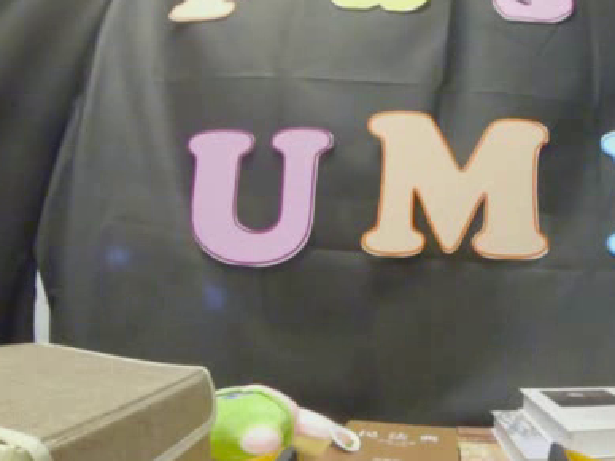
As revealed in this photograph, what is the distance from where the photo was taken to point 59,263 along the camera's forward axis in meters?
1.192

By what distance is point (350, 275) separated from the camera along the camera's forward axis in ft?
3.458

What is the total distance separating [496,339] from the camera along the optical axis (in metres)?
0.963

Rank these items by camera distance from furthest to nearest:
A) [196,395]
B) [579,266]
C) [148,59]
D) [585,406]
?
[148,59], [579,266], [585,406], [196,395]

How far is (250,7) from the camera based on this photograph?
1.230m

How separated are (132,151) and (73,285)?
386mm

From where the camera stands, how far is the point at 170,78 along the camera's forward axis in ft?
4.054

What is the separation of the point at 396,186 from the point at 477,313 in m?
0.341

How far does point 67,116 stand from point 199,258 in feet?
1.904

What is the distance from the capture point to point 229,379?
1075 mm

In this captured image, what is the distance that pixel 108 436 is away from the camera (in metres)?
0.276

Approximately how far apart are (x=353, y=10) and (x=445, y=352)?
927mm

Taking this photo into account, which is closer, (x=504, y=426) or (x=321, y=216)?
(x=504, y=426)

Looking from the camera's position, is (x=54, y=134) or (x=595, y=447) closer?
(x=595, y=447)

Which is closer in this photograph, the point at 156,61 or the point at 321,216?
the point at 321,216

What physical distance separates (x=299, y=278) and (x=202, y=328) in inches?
9.87

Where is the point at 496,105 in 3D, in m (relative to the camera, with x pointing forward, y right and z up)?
(1.039, 0.393, 0.314)

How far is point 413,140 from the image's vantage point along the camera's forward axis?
42.03 inches

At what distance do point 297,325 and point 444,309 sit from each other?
302 millimetres

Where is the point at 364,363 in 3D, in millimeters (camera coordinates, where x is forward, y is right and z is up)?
(1023, 108, -308)

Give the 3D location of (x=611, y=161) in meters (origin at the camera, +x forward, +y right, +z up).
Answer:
(0.955, 0.628, 0.178)

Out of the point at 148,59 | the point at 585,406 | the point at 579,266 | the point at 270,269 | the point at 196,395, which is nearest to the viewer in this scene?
the point at 196,395

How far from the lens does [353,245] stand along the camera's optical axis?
3.484ft
